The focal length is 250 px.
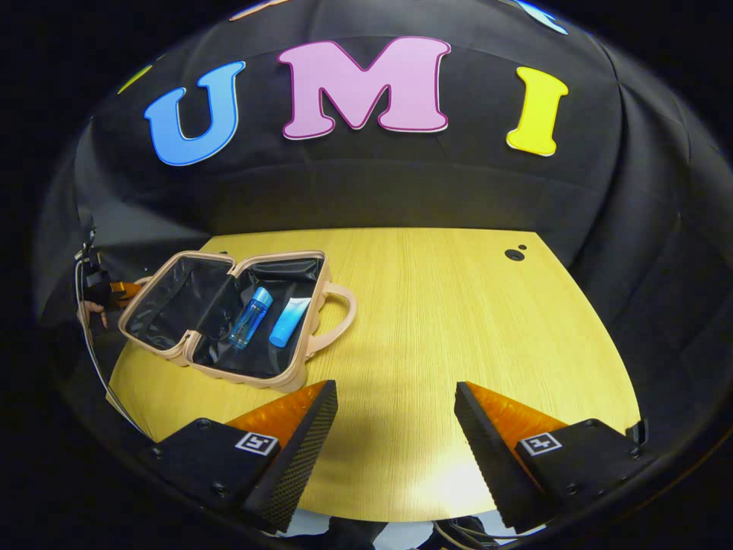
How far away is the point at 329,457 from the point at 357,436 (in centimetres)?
5.9

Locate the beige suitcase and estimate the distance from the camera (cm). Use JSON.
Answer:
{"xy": [298, 371], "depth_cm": 32.7}

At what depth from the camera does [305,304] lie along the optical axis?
0.473 meters

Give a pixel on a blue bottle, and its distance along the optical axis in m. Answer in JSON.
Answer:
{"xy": [250, 315], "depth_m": 0.451}

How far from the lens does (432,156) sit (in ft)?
1.624

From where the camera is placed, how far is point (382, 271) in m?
0.562

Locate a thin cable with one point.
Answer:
(88, 347)

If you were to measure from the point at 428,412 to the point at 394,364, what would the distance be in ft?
0.348

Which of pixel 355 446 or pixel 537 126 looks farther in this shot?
pixel 537 126

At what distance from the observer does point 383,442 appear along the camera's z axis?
26.4 centimetres

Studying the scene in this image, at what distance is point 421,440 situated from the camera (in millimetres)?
260

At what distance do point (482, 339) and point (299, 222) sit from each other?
1.929ft

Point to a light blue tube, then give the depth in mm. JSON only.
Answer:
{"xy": [289, 323], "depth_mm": 426}

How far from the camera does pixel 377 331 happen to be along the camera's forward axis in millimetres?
428

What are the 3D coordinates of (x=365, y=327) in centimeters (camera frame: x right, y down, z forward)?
(-0.3, 10.9, 43.9)

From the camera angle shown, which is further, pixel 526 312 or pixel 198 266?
pixel 198 266

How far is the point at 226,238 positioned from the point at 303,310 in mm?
538

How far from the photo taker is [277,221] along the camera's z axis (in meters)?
0.685

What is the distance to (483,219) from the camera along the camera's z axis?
2.089ft

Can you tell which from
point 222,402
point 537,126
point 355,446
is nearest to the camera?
point 355,446

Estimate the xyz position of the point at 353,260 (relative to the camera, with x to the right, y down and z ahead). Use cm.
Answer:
(-3.2, -4.2, 60.7)

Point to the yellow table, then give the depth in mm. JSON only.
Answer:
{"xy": [435, 321], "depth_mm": 433}
